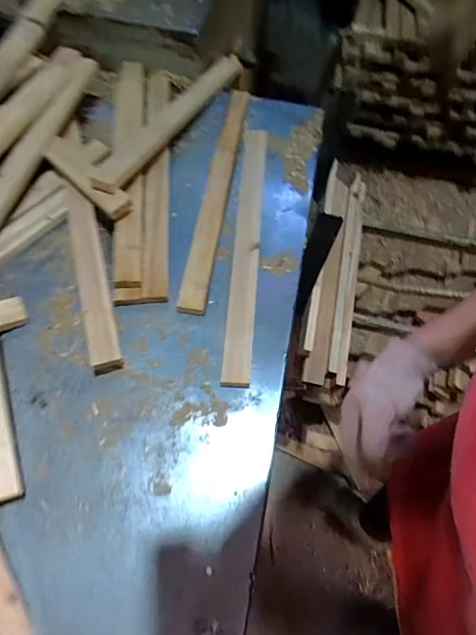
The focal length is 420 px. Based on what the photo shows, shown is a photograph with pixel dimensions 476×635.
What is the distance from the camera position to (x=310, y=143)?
0.81 meters

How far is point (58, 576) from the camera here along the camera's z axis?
47.9 centimetres

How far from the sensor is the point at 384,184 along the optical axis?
1903 mm

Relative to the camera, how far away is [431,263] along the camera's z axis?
1.20 m

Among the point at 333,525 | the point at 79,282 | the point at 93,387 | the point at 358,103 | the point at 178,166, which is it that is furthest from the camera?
the point at 358,103

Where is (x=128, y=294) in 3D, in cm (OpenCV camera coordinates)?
(-16.3, -3.4, 62.8)

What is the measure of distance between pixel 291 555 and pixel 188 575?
2.567 ft

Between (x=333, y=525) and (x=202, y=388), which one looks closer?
(x=202, y=388)

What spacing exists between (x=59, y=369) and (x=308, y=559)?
94.5cm

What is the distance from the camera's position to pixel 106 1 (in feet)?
3.04

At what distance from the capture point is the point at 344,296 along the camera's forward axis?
34.35 inches

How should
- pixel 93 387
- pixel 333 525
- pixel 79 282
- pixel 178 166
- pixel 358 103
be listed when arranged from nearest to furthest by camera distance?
pixel 93 387 → pixel 79 282 → pixel 178 166 → pixel 333 525 → pixel 358 103

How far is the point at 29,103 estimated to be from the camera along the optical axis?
876 mm

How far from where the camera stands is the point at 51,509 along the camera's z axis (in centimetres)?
50.5

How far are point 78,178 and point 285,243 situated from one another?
1.169 feet

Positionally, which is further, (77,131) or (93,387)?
(77,131)

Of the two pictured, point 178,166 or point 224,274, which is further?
point 178,166

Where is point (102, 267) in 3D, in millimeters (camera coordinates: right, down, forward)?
(-217, -80, 674)

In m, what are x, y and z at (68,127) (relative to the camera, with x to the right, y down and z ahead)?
(-0.315, -0.353, 0.784)

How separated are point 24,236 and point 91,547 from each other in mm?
483

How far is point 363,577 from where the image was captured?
1150 mm

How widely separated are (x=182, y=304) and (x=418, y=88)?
53.02 inches

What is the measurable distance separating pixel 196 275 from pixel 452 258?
33.74 inches
